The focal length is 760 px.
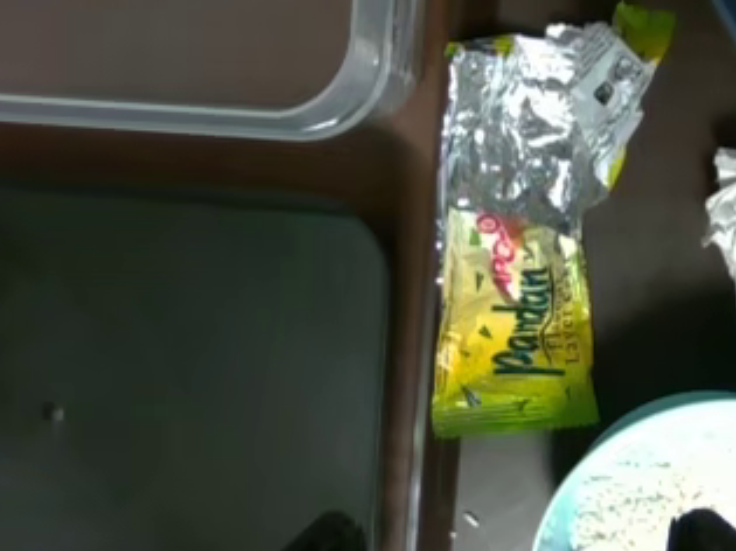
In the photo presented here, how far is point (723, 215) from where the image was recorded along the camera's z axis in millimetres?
217

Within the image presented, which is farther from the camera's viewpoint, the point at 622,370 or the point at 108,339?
the point at 108,339

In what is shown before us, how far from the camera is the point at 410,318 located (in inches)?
10.57

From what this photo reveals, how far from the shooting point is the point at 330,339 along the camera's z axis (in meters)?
0.276

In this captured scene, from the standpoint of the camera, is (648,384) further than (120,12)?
No

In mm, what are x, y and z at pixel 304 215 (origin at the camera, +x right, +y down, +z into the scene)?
(-21, -21, 272)

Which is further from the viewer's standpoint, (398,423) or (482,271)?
(398,423)

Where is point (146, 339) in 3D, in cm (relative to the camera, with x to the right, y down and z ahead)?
(-7.8, 2.3, 29.4)

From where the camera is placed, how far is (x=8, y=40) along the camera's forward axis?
292mm

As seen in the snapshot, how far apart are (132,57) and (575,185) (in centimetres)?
16.0

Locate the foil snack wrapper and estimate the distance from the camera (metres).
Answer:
[526, 257], 0.234 metres

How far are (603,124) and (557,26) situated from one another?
0.055 m

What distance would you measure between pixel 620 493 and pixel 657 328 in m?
0.059

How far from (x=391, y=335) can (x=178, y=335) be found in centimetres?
7.8

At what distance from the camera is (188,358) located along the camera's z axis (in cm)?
29.1

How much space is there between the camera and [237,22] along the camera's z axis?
270 millimetres

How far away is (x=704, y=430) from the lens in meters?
0.233

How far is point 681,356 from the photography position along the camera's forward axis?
0.247 m
